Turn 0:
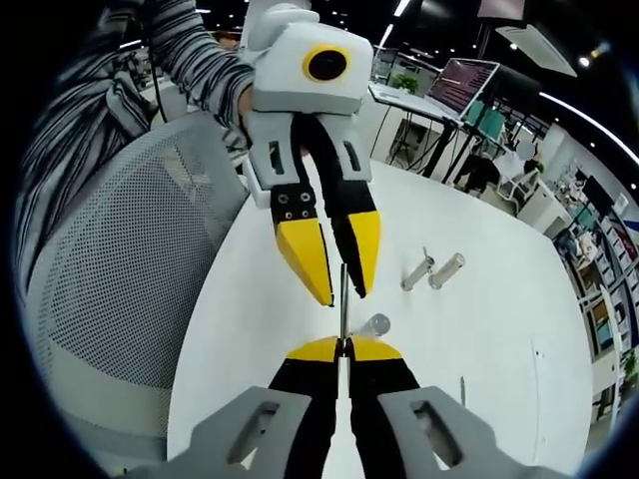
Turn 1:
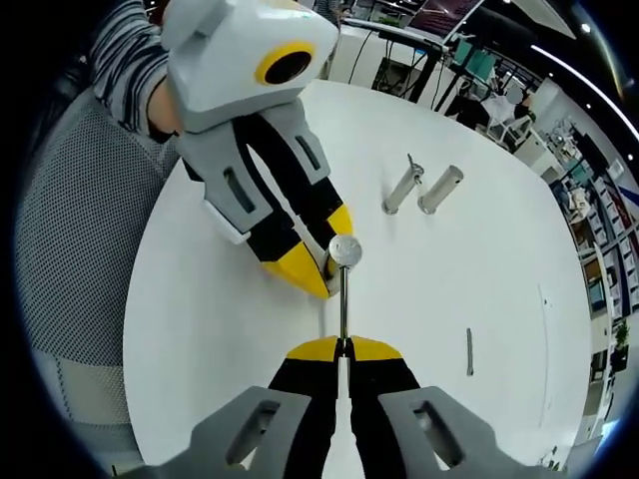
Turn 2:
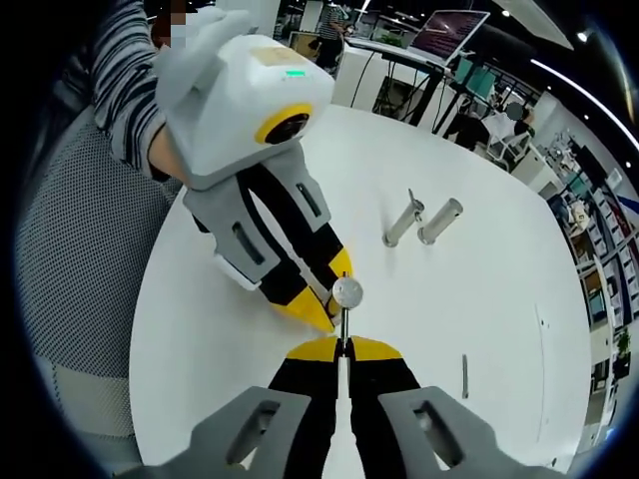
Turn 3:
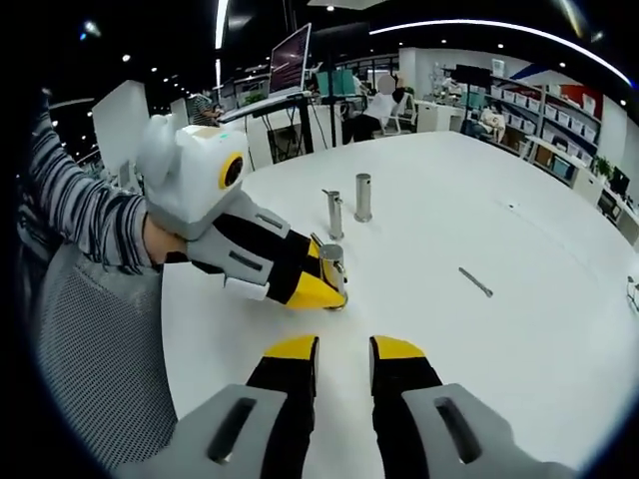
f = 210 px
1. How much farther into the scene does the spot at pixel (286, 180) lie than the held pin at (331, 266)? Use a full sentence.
Measured from the camera, the spot at pixel (286, 180) sits behind the held pin at (331, 266) by 272mm.
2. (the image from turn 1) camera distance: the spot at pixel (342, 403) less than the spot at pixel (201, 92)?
No.
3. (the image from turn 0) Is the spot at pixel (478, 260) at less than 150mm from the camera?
No.
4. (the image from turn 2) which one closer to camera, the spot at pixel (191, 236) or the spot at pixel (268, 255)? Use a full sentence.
Between the spot at pixel (191, 236) and the spot at pixel (268, 255), the lens is nearest to the spot at pixel (268, 255).
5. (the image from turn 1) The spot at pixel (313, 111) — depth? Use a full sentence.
Judging by eye, the spot at pixel (313, 111) is 285mm from the camera.
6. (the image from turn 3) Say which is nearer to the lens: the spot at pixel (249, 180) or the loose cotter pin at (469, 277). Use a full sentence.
Out of the spot at pixel (249, 180) and the loose cotter pin at (469, 277), closest to the camera is the loose cotter pin at (469, 277).
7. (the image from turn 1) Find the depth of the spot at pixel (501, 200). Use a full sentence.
The spot at pixel (501, 200) is at a depth of 305mm.
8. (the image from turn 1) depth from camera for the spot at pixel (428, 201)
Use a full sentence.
Looking through the camera, the spot at pixel (428, 201) is about 223mm away.
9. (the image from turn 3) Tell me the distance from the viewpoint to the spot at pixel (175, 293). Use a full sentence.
The distance from the camera to the spot at pixel (175, 293) is 217mm.
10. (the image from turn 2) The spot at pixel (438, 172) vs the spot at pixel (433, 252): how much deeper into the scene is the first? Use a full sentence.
Seen from the camera, the spot at pixel (438, 172) lies further off than the spot at pixel (433, 252) by about 103mm.
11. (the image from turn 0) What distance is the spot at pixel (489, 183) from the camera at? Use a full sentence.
The picture puts the spot at pixel (489, 183) at a depth of 1809mm.
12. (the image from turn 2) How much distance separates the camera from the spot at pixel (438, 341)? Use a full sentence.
The spot at pixel (438, 341) lies at roughly 179mm from the camera.
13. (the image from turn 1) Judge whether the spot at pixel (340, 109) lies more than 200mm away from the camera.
Yes.
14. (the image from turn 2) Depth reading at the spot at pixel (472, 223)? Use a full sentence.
The distance from the camera to the spot at pixel (472, 223) is 289mm.
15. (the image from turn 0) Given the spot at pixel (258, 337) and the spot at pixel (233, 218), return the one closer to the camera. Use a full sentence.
From the camera's viewpoint, the closer of the spot at pixel (258, 337) and the spot at pixel (233, 218) is the spot at pixel (258, 337).
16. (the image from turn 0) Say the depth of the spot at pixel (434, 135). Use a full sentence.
The spot at pixel (434, 135) lies at roughly 1727mm from the camera.
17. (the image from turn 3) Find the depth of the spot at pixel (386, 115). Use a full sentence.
The estimated depth of the spot at pixel (386, 115) from the camera is 2141mm.
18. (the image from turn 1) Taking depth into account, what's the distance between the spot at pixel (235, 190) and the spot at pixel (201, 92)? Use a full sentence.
Measured point to point, the spot at pixel (235, 190) and the spot at pixel (201, 92) are 55mm apart.
